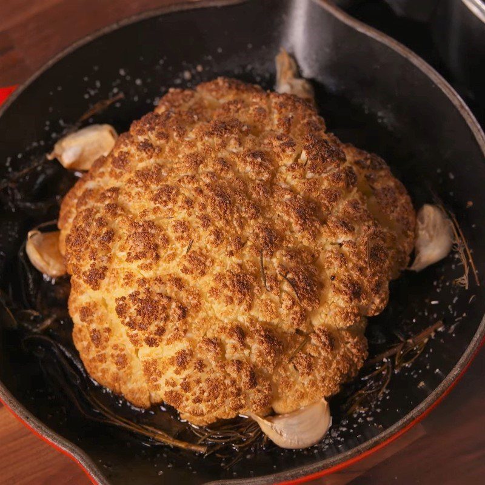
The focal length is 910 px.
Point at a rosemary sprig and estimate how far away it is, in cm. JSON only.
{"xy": [387, 368], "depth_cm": 45.5}
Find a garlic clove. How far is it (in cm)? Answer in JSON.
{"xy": [297, 425], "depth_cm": 42.4}
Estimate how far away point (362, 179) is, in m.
0.452
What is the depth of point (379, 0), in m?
0.532
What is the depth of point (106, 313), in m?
0.431
